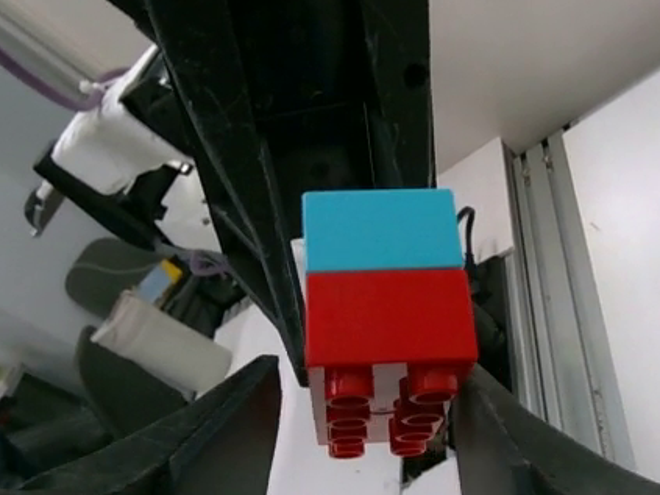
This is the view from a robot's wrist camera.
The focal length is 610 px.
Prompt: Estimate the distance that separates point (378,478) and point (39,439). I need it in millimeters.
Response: Looks like 2621 millimeters.

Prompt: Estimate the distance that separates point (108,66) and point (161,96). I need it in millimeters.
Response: Looks like 425 millimeters.

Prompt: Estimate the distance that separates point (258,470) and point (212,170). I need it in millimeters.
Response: Looks like 116 millimeters.

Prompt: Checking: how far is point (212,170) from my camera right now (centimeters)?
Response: Depth: 21.2 centimeters.

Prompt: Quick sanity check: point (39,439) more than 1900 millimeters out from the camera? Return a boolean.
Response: True

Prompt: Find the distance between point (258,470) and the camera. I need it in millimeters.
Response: It's roughly 123 millimeters from the lens.

